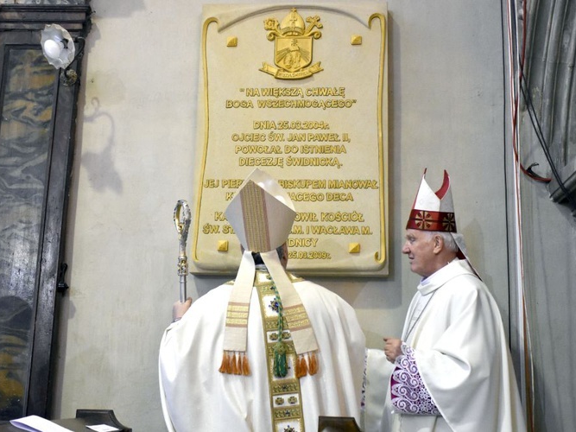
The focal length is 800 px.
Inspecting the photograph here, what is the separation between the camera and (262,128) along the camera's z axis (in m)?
5.26

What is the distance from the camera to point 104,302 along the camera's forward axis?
204 inches

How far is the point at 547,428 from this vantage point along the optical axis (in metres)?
4.69

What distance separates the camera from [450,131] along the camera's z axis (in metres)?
5.23

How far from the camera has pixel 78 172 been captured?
17.8 feet

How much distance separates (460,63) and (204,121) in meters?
1.75

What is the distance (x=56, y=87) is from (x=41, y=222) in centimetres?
94

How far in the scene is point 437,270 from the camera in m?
4.50

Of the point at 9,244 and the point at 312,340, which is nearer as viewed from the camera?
the point at 312,340

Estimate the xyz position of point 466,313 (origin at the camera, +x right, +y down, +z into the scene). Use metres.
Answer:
(0.92, 0.50, 4.11)

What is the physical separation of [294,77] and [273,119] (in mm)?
321

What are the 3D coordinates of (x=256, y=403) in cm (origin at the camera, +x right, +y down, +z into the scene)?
(-15, 88, 377)

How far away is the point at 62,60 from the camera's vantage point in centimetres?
516

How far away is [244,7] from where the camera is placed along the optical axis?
5465mm

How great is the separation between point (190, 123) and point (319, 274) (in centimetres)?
136

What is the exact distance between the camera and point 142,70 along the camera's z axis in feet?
18.2

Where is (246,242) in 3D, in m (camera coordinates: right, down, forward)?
(-0.21, 0.13, 4.04)

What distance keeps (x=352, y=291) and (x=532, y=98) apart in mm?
1684

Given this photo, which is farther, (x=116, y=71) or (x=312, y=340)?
(x=116, y=71)

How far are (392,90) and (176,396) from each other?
102 inches

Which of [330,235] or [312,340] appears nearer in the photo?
[312,340]

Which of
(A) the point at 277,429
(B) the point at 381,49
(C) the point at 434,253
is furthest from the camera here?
(B) the point at 381,49

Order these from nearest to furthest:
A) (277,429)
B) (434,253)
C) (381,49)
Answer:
(277,429)
(434,253)
(381,49)
